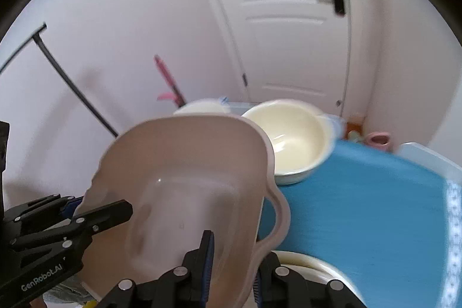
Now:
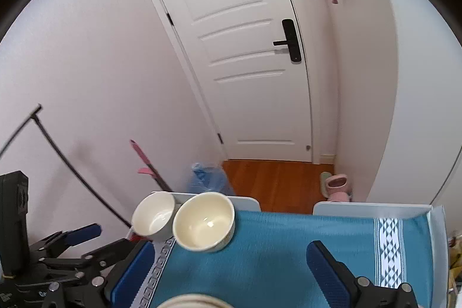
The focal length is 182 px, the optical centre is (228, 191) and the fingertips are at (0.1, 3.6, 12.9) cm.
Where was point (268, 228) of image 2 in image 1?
[357, 164]
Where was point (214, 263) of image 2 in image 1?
[288, 201]
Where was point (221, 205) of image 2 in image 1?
[303, 122]
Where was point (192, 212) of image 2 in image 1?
[259, 123]
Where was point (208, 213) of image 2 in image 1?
[281, 130]
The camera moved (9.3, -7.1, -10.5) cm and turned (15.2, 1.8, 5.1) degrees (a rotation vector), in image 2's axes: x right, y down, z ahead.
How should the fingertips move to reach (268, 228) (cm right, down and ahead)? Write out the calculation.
Same point in image 1: (357, 164)
Lens distortion: too large to triangulate
Depth ~ 32.3 cm
Right of the camera ~ 7.3 cm
Down from the camera ~ 6.8 cm
From the fingertips = (right, down, depth) - fingertips = (7.3, 6.8, 32.3) - (0.1, 3.6, 12.9) = (7.2, 3.2, 19.4) cm
If I closed now, would that point be between the fingertips? no
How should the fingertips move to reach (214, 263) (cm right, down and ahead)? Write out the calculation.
Same point in image 1: (288, 201)
Lens distortion: small
With the camera's turn undone = (288, 201) rotated by (-15.2, -1.8, -5.1) degrees = (287, 245)
Disparity in x = 287 - 214 = 73 px
Pixels from centre = 287 - 228 = 59 px
Depth = (focal length * move right - pixels from centre * move ahead) / disparity = (182 * 9.3 - 59 * (-10.5)) / 73 = (1692.6 - (-619.5)) / 73 = 2312.1 / 73 = 31.7 cm
Right of the camera ~ -2.5 cm
Down from the camera ~ 13.3 cm
From the fingertips = (right, down, depth) - fingertips = (-2.5, 13.3, 31.7) - (0.1, 3.6, 12.9) = (-2.6, 9.7, 18.8) cm
If I closed now, would that point be between the fingertips? no
